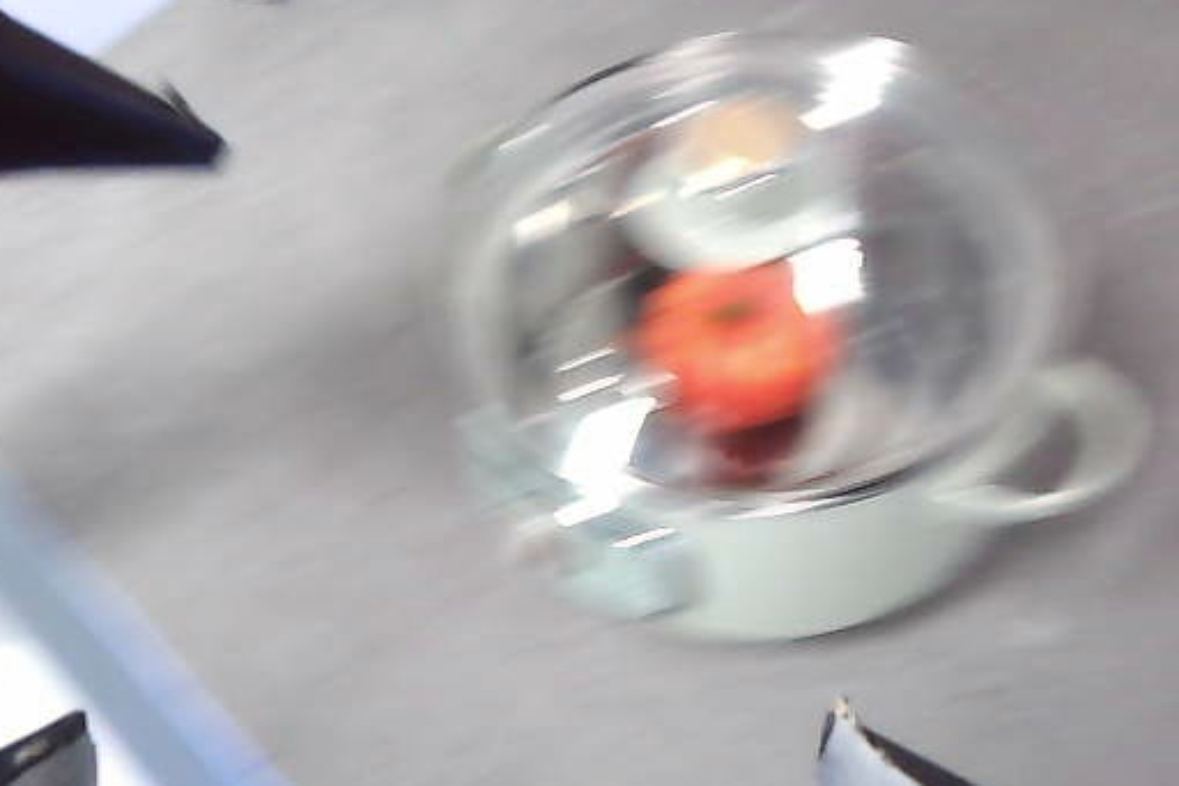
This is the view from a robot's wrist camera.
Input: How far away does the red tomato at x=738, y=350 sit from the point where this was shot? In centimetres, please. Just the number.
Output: 43.8
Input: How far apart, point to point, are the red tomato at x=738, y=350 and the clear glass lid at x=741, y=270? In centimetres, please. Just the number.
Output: 4.0
